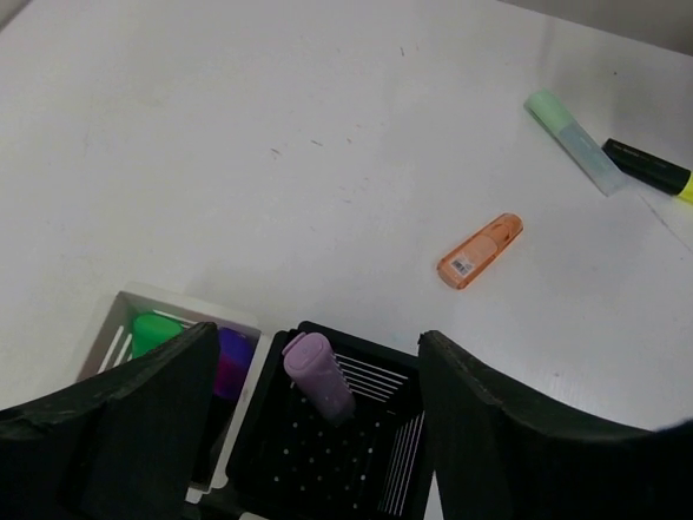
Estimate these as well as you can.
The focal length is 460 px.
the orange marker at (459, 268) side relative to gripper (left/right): right
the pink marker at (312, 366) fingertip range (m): 0.060
